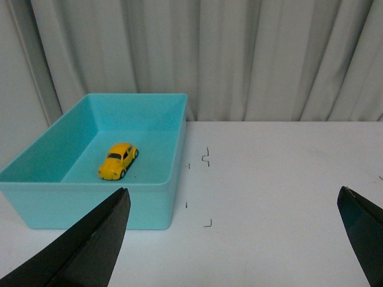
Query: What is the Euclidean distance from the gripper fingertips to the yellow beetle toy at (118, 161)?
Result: 41.2 cm
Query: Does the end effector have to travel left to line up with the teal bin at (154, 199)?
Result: Yes
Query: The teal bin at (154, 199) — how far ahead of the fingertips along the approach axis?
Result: 17.7 cm
